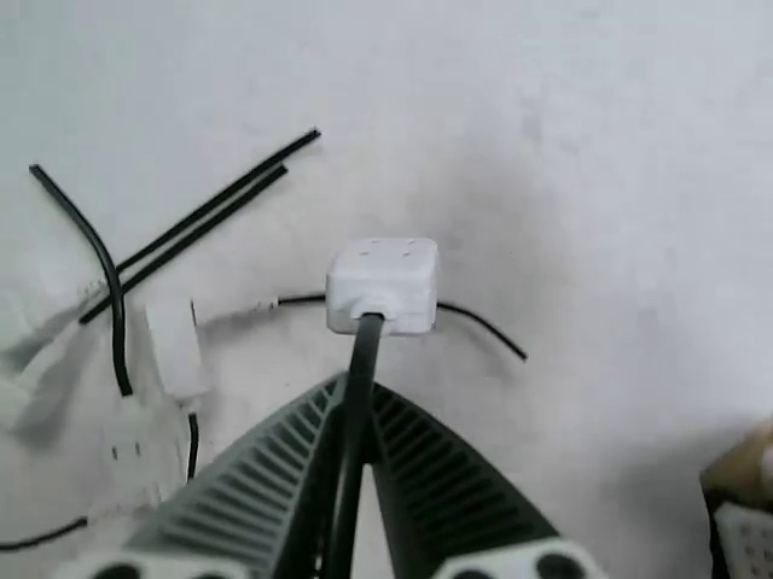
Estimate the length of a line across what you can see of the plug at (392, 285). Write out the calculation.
True size: about 3.1 cm
Edge pixels: (326, 284), (436, 287)
Size in the image = sqrt((436 - 326)^2 + (287 - 284)^2) = 110 px
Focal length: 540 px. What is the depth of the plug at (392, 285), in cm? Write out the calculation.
Depth = focal length * true size / size in the image = 540 * 3.1 / 110 = 15.2 cm
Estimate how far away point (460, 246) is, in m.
0.27
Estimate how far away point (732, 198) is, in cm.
26.4
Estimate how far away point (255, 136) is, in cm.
27.4
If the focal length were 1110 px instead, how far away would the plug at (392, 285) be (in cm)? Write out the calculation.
Depth = focal length * true size / size in the image = 1110 * 3.1 / 110 = 31.3 cm
